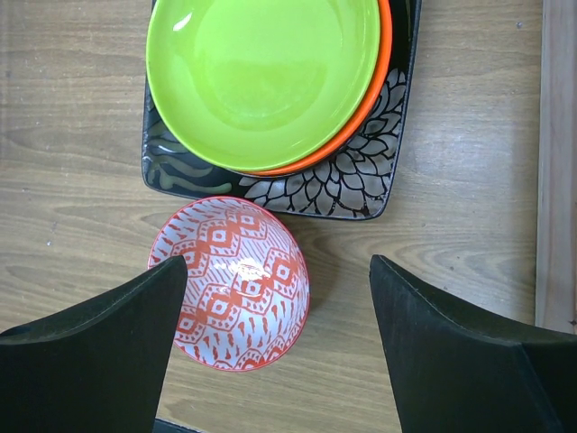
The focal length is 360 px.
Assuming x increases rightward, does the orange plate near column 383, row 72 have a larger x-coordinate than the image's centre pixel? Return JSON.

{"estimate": "yes"}

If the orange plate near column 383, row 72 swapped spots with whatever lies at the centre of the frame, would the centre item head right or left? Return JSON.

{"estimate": "right"}

